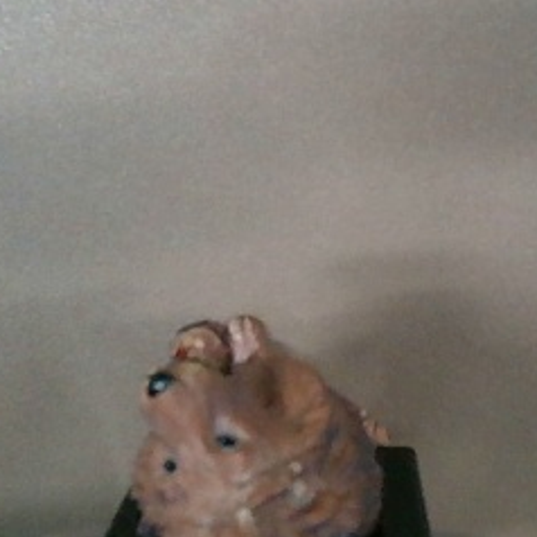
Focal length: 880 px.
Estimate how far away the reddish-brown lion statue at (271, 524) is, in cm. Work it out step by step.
Real span ~ 3.2 cm
Opposite edges: (141, 524), (377, 524)
Span in pixels = 377 - 141 = 236 px
Distance from the camera = focal length * real span / span in pixels = 880 * 3.2 / 236 = 11.9 cm
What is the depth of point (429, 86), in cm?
16.0
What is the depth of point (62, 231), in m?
0.17
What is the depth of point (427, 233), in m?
0.17
